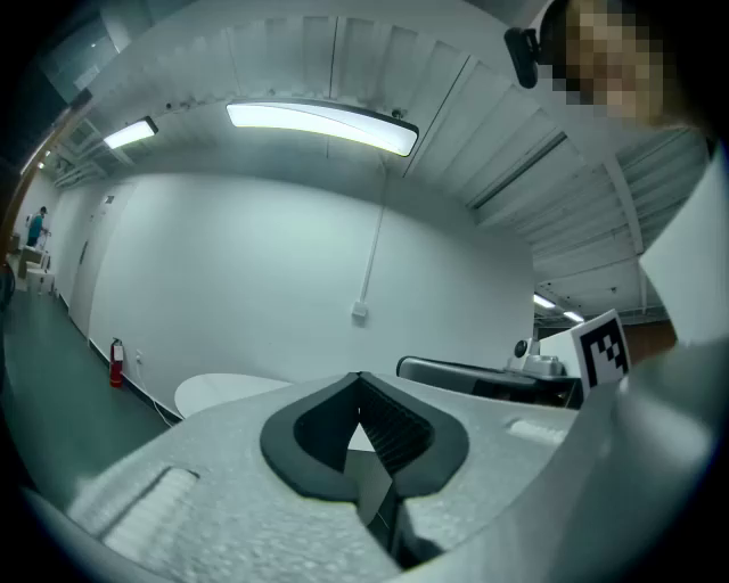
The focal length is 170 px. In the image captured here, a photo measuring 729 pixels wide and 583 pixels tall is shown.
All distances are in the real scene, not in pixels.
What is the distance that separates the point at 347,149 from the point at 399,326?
4.944ft

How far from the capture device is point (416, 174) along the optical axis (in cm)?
134.2

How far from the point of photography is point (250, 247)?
1.08m

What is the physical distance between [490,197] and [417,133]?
1083 millimetres

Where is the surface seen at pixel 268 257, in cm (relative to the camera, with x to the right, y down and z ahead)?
(-65.6, -21.5, 109.6)

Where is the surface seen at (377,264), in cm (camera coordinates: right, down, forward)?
(10.6, -17.2, 121.3)

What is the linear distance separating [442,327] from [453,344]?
180 millimetres

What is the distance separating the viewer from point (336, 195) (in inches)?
49.47

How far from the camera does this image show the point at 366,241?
1.23 metres

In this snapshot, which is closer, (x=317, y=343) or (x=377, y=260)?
(x=317, y=343)

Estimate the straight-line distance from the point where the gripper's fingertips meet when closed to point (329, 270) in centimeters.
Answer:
108.1

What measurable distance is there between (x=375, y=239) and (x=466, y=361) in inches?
48.33

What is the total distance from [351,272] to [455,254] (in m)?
0.91

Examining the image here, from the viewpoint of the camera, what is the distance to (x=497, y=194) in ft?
3.94

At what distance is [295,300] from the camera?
3.549ft

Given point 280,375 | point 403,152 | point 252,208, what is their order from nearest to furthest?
point 403,152, point 280,375, point 252,208

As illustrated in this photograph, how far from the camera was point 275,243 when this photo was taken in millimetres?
1120

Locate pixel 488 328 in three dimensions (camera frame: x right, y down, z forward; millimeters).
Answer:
(1119, 356, 1316)

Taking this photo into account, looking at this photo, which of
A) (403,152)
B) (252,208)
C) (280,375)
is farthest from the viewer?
(252,208)

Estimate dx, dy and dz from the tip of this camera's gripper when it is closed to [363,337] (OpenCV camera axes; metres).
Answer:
(0.000, 0.273, 1.007)

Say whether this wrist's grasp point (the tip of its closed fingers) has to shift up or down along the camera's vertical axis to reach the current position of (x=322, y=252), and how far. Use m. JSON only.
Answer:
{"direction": "up", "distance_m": 0.309}

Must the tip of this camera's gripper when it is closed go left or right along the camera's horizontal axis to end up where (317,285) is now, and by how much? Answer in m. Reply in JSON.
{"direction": "left", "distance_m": 0.311}

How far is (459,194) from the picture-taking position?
1395 millimetres

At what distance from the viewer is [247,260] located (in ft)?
3.51

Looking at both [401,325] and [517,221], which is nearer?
[401,325]

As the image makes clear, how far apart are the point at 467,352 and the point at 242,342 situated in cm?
169.7
